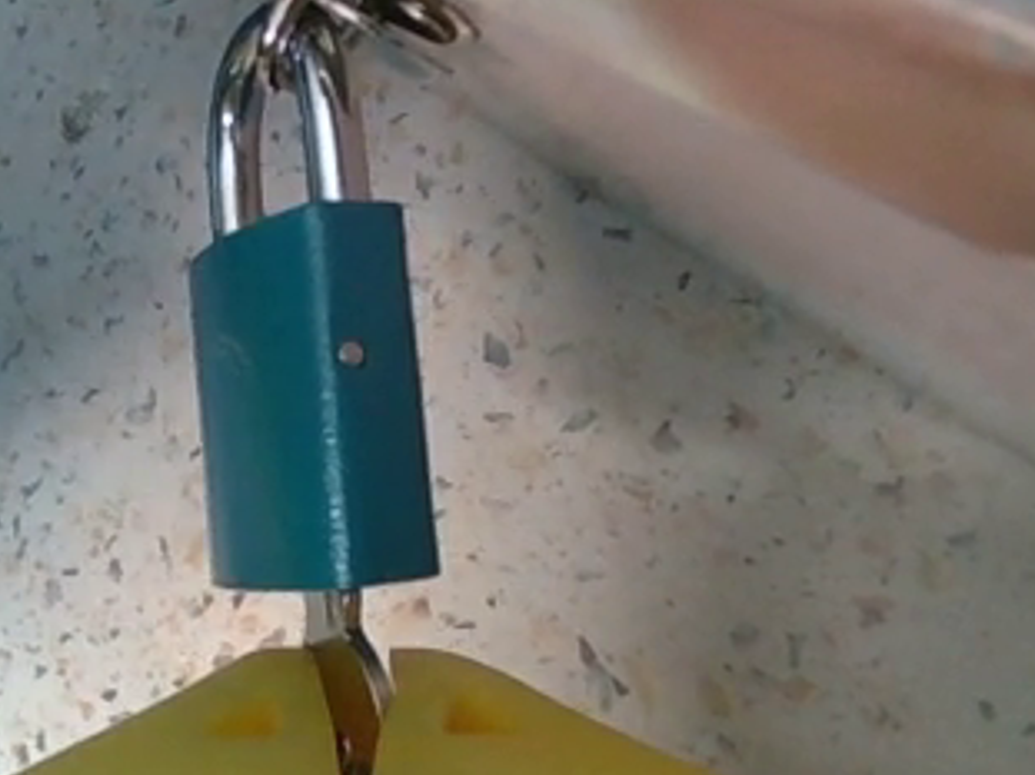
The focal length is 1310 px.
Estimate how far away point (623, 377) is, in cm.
12.9
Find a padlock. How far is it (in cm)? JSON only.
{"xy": [317, 470], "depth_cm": 8.0}
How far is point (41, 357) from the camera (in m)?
0.18
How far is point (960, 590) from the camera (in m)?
0.11
